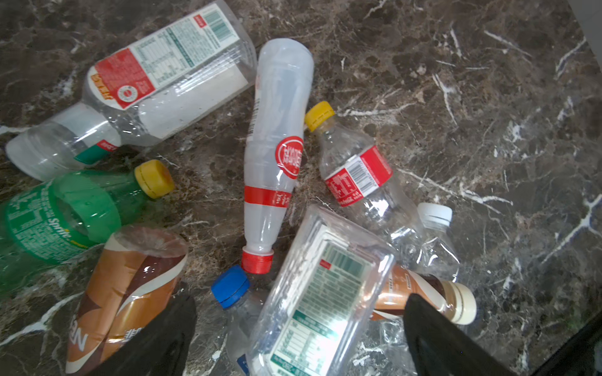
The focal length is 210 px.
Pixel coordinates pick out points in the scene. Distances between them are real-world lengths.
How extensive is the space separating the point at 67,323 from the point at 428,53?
1.613ft

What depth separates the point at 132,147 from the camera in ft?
0.709

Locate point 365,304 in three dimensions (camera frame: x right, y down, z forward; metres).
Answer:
(0.036, 0.059, 0.113)

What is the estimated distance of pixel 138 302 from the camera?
0.506ft

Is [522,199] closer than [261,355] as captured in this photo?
No

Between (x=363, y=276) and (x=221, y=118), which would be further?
(x=221, y=118)

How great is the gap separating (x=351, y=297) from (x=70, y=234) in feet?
0.652

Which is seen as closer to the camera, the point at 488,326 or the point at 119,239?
the point at 119,239

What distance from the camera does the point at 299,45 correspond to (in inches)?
7.51

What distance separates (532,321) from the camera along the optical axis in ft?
0.900

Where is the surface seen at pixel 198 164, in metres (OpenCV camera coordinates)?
(-0.107, -0.023, 0.224)

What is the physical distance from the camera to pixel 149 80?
0.167 meters

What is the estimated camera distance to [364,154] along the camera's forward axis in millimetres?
190

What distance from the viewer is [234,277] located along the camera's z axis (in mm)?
186

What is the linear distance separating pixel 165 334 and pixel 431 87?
350 mm

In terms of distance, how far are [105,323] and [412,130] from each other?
1.135 feet

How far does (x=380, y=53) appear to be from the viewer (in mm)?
272
